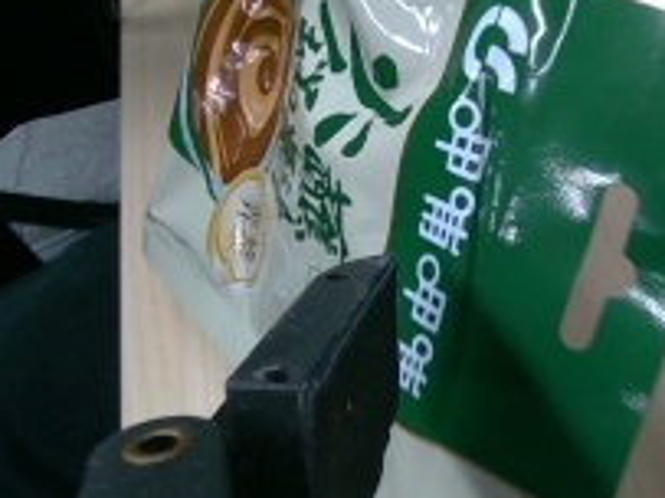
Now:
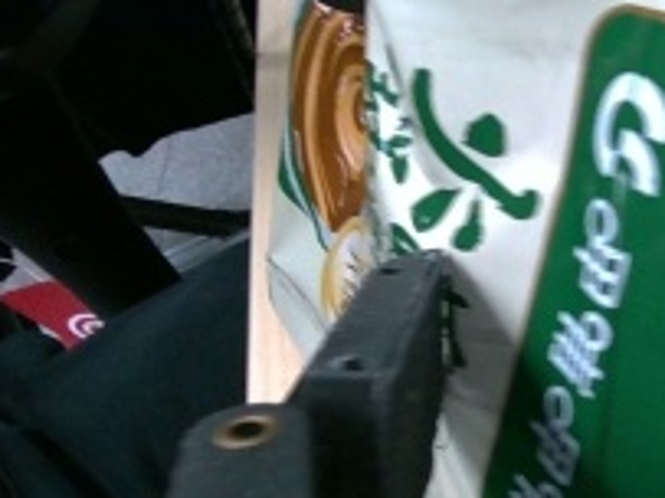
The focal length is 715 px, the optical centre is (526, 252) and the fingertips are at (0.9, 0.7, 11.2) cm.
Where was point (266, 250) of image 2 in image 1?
[144, 208]
